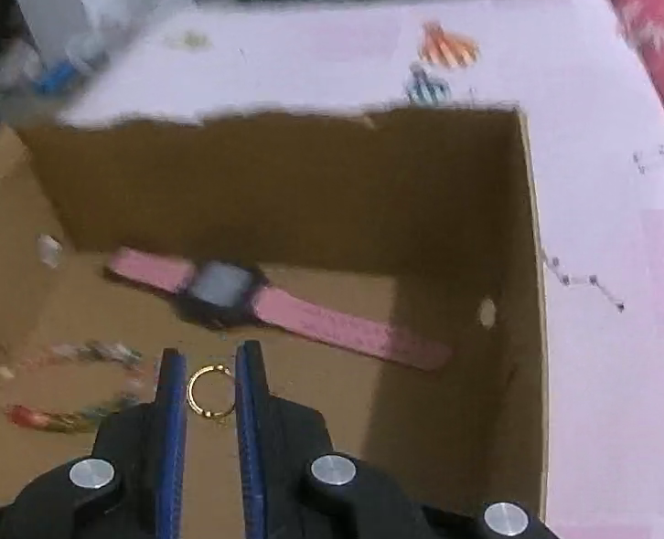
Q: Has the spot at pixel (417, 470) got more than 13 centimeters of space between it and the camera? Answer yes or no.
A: Yes
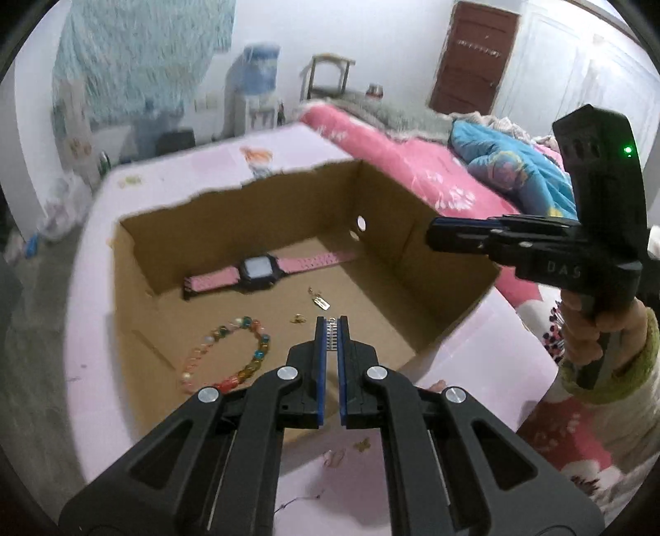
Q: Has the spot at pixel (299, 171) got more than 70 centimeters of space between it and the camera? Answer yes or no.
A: No
